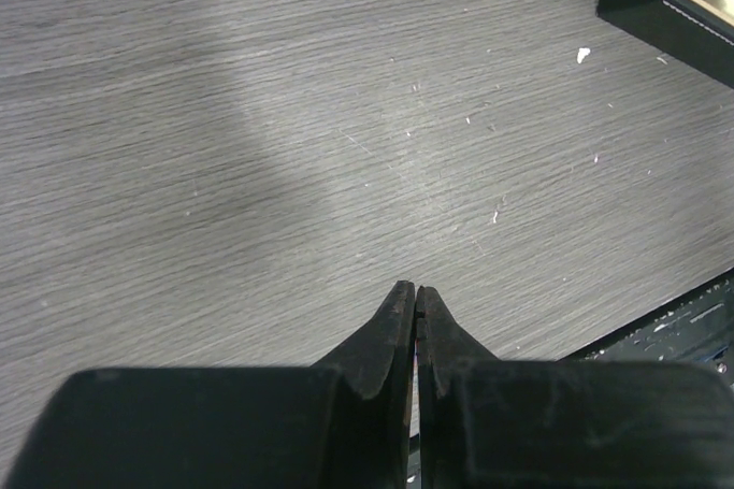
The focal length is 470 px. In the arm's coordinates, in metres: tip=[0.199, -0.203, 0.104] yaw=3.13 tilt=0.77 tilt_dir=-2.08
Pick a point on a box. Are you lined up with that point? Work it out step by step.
Box: pixel (647, 4)
Going straight down, the gripper lands at: (337, 235)
Error right in the image ≈ 0.152 m
Error up in the image ≈ 0.113 m
Image right, in the arm's axes = (cos(yaw), sin(yaw)) = (cos(3.13), sin(3.13)) = (-1.000, 0.012)
Image up, in the arm's axes = (-sin(yaw), cos(yaw)) = (-0.012, -1.000)
Move = error right × image right + error up × image up = 0.152 × (-1.000, 0.012) + 0.113 × (-0.012, -1.000) = (-0.153, -0.111) m
New position = tip + move = (0.199, -0.203) + (-0.153, -0.111) = (0.046, -0.314) m
Distance to move = √((-0.153)² + (-0.111)²) = 0.189 m
Lined up (within 0.02 m)? 0.189 ≥ 0.02, so no
